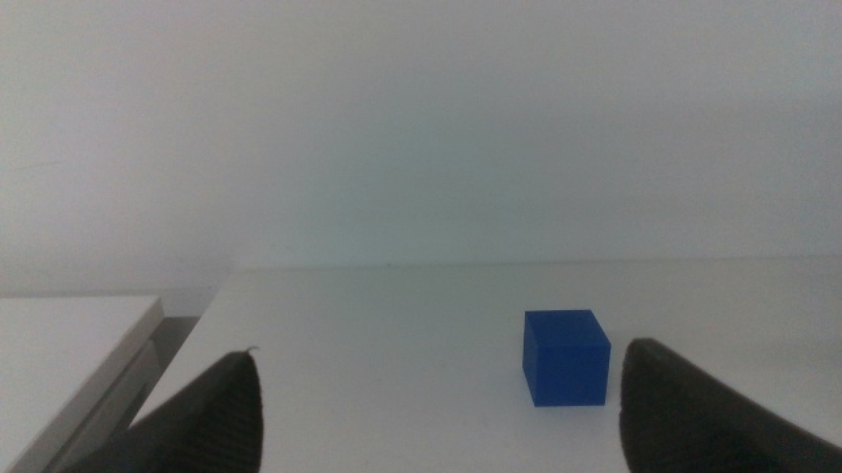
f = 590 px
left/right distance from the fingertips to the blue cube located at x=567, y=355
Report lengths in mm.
right 98 mm
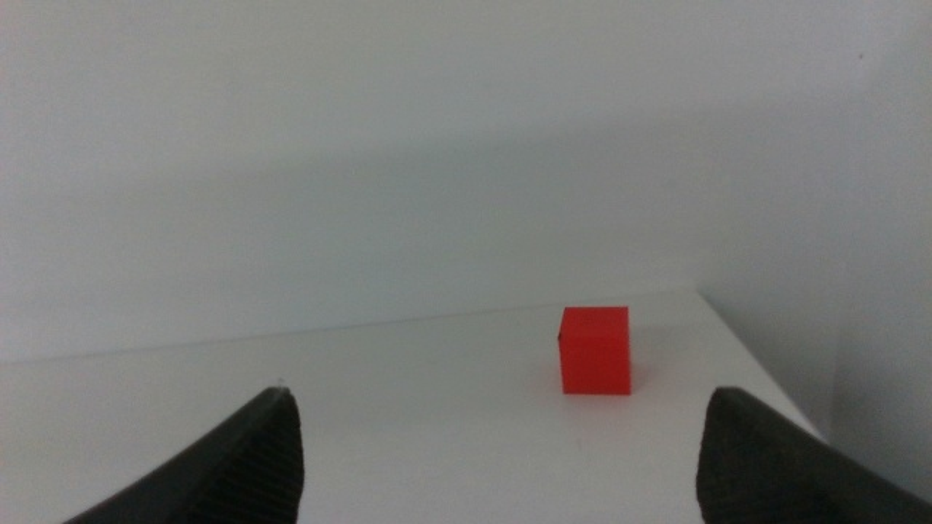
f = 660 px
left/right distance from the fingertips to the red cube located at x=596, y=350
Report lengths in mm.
right 87 mm
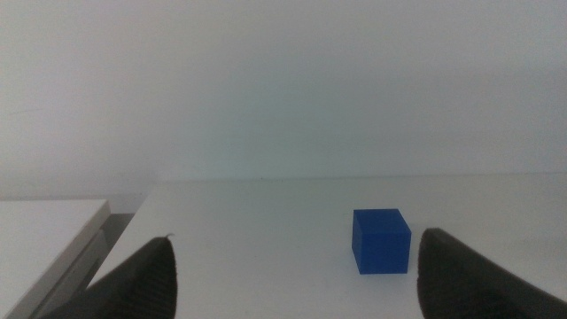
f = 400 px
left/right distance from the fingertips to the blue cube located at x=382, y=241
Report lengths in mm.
right 98 mm
